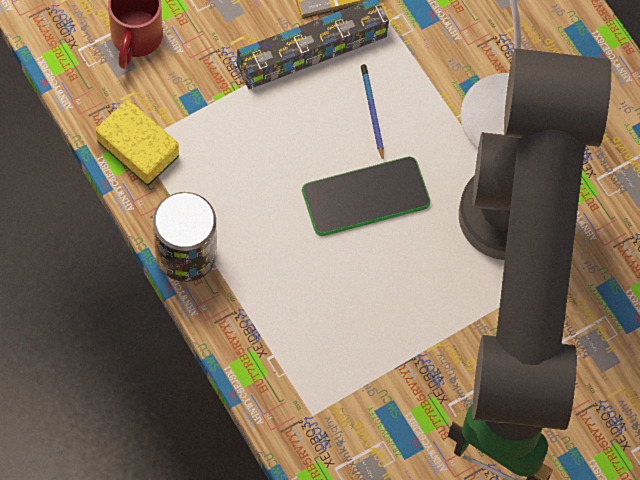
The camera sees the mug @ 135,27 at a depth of 2.8 meters.
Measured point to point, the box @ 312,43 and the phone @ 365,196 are 0.2 meters apart.
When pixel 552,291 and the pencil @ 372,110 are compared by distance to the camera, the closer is pixel 552,291.
